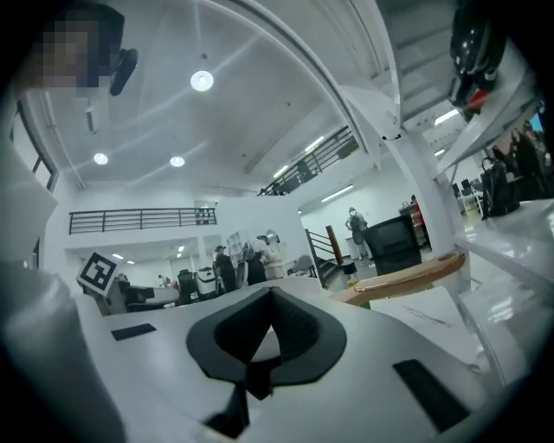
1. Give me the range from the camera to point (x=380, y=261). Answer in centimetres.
110.6 cm
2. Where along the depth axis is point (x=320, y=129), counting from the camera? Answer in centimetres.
422.5 cm
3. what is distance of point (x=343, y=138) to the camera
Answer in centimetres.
310.6 cm
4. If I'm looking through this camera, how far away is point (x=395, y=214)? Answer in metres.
2.751 m
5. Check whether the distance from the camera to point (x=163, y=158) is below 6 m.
yes
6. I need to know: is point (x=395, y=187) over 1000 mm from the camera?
yes
